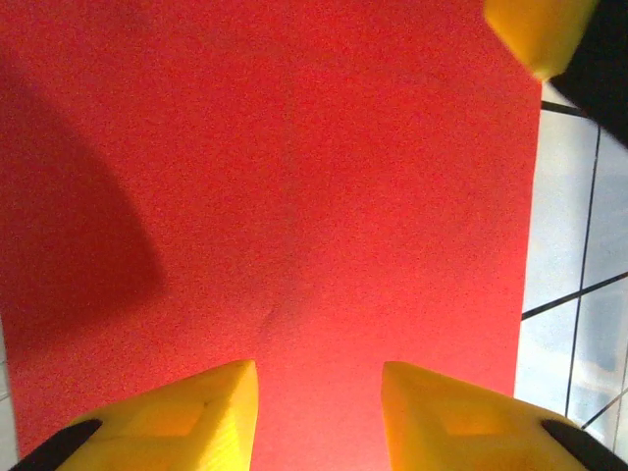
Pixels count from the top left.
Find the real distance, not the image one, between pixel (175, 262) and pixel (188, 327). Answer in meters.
0.017 m

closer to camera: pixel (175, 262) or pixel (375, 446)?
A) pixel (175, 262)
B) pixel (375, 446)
A)

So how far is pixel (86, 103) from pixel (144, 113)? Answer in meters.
0.011 m

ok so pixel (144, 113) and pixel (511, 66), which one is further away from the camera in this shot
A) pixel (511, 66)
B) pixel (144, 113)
A)

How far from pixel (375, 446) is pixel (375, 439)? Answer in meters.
0.003 m

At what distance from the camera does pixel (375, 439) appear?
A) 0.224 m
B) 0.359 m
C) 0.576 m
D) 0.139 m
D)

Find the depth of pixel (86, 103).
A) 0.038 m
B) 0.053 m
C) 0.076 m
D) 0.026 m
C)

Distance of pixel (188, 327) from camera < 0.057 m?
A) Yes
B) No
B)

